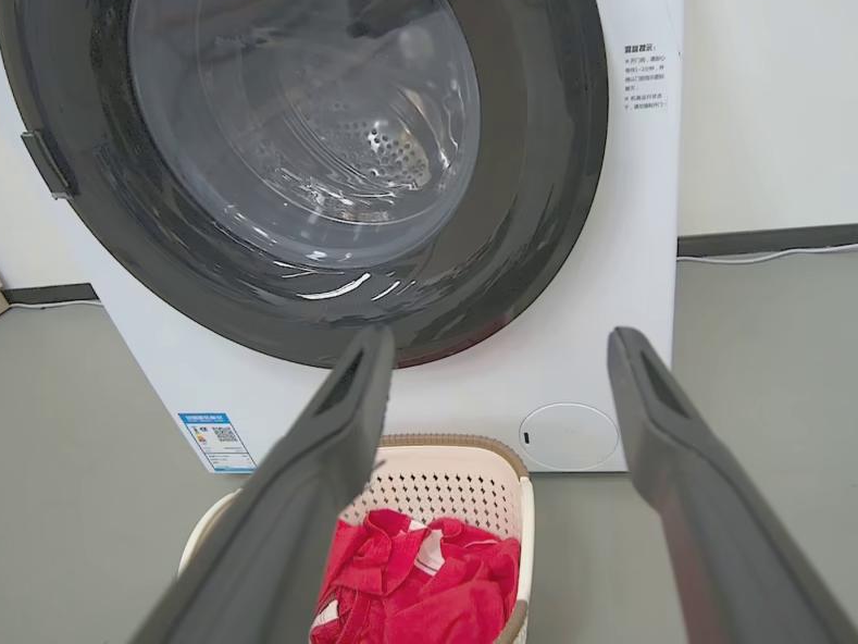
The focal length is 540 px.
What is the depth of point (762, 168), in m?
1.04
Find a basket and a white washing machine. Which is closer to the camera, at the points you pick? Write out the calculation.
Basket: pixel (456, 477), depth ≈ 59.7 cm
White washing machine: pixel (340, 52), depth ≈ 47.4 cm
Comparison: 47.4 < 59.7
Closer: white washing machine
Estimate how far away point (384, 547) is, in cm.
59.5
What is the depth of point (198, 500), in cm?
75.6
